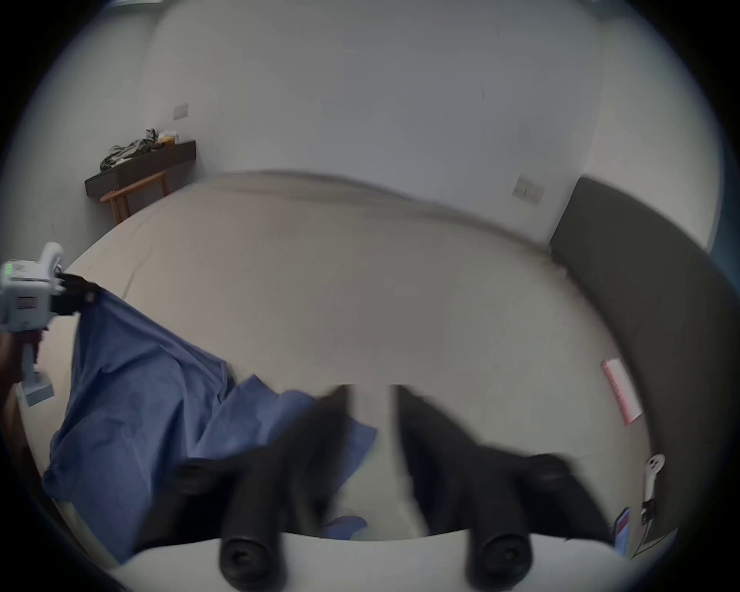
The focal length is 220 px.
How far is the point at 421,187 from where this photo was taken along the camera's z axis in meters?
0.981

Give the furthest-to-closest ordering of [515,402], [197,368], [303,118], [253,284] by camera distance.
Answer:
[303,118]
[253,284]
[515,402]
[197,368]

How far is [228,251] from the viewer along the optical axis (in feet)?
1.437

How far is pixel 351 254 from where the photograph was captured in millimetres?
502

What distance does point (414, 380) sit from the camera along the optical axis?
0.941 ft

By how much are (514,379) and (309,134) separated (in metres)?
1.241

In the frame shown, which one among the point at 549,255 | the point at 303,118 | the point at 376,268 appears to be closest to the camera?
the point at 376,268

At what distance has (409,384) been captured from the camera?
0.281 m

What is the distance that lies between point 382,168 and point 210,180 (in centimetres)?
94.1

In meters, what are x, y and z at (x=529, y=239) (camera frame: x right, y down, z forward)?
(0.896, -0.318, 0.993)

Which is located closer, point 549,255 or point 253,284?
point 253,284

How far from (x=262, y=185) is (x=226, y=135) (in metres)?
0.585

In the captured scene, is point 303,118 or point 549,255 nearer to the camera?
point 303,118

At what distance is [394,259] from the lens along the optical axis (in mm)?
519

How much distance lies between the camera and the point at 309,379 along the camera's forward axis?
0.263m

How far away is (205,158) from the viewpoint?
0.979m

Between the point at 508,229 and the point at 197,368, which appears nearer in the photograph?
the point at 197,368

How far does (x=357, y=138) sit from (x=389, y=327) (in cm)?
96.1

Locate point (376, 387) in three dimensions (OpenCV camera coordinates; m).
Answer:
(0.010, 0.118, 0.272)

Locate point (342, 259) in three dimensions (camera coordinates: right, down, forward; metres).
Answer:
(-0.059, -0.083, 0.481)

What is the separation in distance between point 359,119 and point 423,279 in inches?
34.27

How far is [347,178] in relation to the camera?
3.307ft

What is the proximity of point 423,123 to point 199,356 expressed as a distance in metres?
1.133
